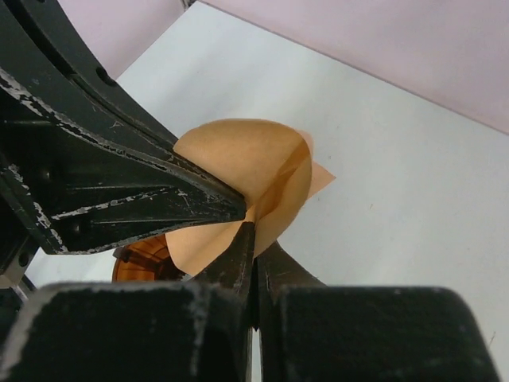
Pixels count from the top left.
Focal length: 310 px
Counting only the direction the gripper points, the paper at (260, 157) is ahead of the jaw tips by 1.4cm.
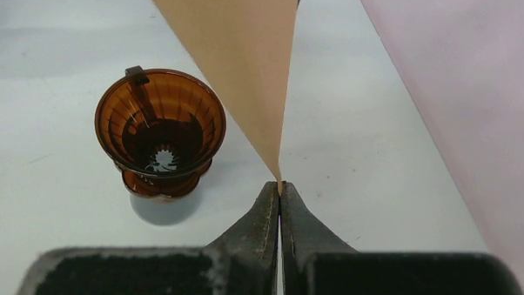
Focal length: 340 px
Counting only the direction the gripper points, the paper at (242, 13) is ahead of the jaw tips by 5.0cm.
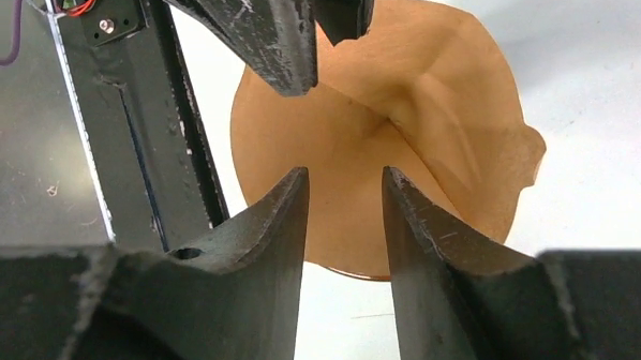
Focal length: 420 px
Counting only the direction the gripper points, the paper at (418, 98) is ahead of the jaw tips by 4.8cm.
